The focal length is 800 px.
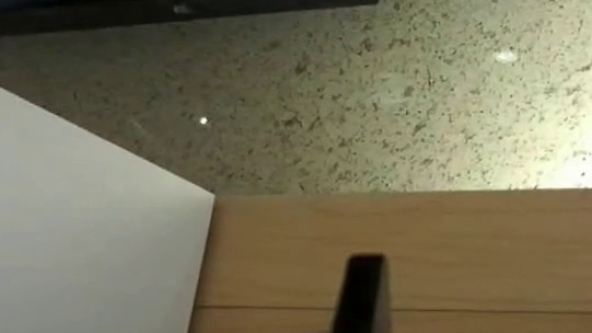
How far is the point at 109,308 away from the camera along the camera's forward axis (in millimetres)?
324

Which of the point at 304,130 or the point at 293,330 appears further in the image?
the point at 304,130

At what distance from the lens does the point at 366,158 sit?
2.317 feet

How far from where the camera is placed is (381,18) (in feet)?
2.388

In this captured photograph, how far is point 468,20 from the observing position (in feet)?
2.284

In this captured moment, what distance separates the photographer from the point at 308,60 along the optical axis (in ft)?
2.474

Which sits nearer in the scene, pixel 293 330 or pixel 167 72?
pixel 293 330

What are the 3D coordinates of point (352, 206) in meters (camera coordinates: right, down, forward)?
(0.025, 0.017, 0.348)

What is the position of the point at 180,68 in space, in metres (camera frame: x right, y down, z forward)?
(-0.106, -0.092, 0.807)

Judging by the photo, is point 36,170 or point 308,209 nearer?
point 36,170

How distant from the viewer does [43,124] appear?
0.306m

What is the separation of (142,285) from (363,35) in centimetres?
44.8

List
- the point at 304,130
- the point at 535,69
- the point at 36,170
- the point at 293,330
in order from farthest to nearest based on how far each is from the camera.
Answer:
the point at 304,130
the point at 535,69
the point at 293,330
the point at 36,170

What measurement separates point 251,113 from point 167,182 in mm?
414

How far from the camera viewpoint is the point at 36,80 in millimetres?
875

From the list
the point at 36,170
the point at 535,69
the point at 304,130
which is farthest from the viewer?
the point at 304,130

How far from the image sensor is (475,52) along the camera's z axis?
68.7cm

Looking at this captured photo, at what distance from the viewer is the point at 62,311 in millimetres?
306

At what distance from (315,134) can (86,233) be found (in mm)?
428

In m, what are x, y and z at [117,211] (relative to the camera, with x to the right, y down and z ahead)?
(-0.067, 0.018, 0.331)

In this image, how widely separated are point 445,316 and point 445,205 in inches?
1.85

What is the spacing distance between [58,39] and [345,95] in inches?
12.52

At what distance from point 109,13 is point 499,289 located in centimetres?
51.3
